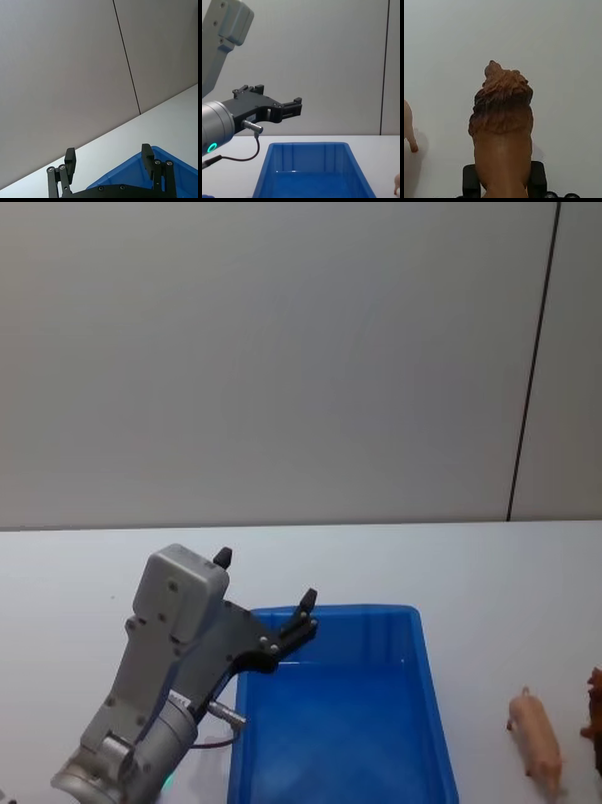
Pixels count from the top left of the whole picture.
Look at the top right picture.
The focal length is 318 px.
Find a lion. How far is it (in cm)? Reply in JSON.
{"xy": [501, 133], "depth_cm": 15.5}
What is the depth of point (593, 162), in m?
0.203
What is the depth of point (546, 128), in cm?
22.3
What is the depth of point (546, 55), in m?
0.279
